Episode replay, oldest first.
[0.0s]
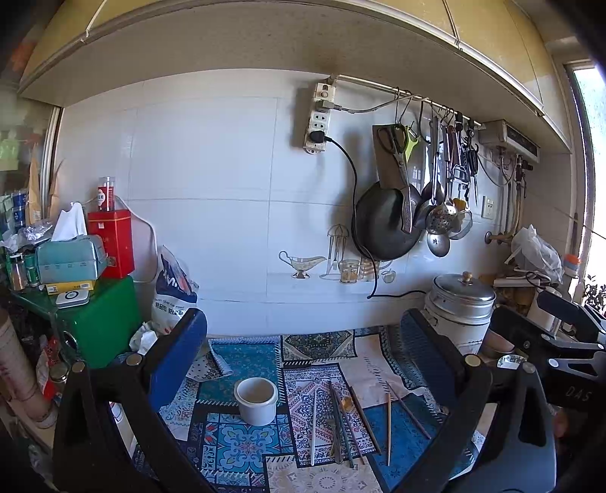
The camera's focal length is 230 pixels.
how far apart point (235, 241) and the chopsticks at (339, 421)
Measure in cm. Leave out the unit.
53.2
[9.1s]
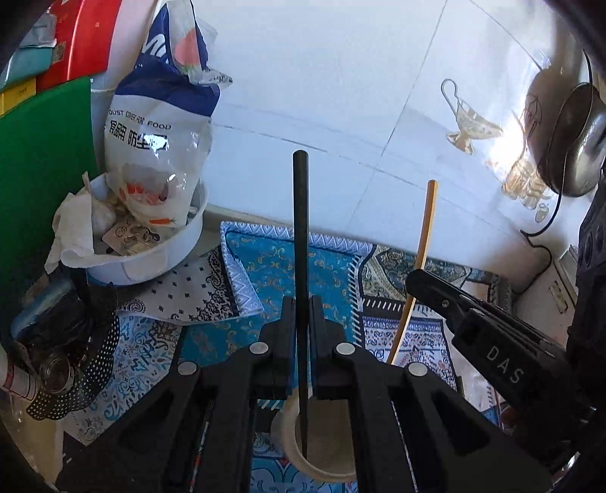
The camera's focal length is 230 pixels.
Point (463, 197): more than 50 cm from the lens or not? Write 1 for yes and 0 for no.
0
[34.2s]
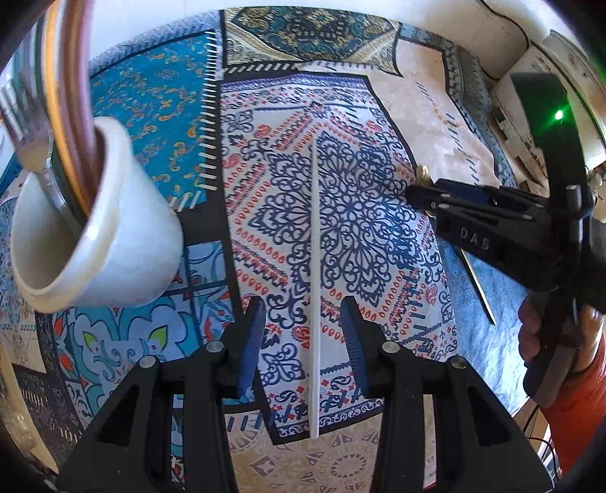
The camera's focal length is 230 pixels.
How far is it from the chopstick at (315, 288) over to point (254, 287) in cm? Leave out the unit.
4.0
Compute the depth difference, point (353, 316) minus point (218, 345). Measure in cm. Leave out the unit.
2.2
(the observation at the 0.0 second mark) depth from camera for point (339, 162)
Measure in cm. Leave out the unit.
60.7
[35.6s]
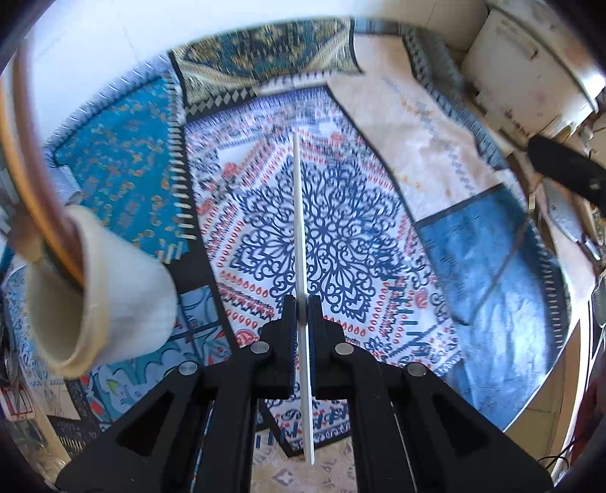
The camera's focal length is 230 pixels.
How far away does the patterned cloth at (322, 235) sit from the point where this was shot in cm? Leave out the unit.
17.8
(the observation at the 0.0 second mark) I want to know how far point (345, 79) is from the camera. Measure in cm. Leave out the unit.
49.2
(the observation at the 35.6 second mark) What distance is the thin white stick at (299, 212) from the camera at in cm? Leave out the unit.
13.3
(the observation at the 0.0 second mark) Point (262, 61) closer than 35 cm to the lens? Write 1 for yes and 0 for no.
0
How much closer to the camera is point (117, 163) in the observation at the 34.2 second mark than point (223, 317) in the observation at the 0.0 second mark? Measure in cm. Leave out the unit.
59.8
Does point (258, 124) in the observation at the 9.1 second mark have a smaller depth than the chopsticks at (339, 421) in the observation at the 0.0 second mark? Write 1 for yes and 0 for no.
1
